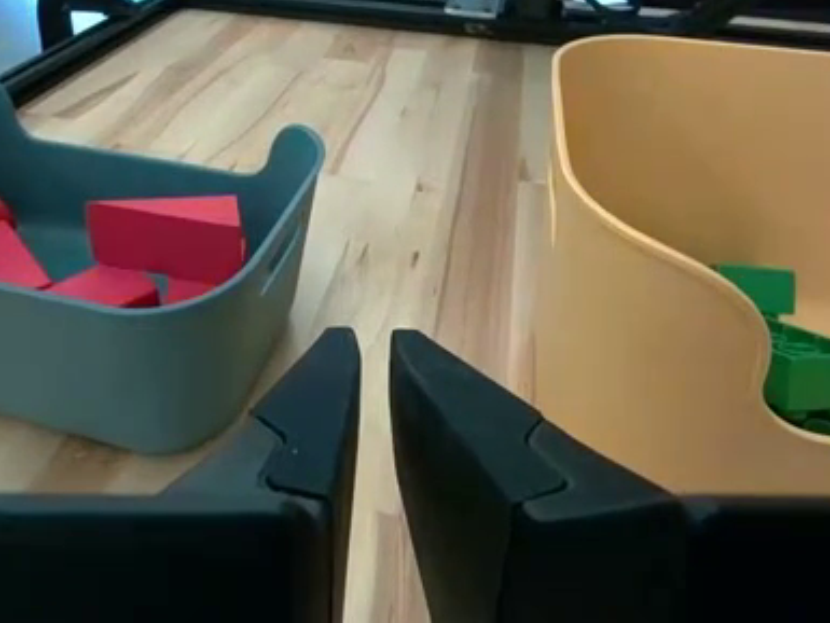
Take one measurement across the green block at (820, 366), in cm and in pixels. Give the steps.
Actual span ≈ 2.6 cm
Edges: (818, 410), (823, 337)
Span in the image = √((823 - 818)² + (410 - 337)²) = 73 px
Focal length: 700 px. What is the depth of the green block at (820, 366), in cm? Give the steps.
Distance = focal length · actual span / span in the image = 700 · 2.6 / 73 = 24.9 cm
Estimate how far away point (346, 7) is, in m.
0.75
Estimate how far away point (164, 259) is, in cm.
33.8
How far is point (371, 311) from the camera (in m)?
0.36
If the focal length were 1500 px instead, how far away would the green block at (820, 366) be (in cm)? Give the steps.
Distance = focal length · actual span / span in the image = 1500 · 2.6 / 73 = 53.4 cm
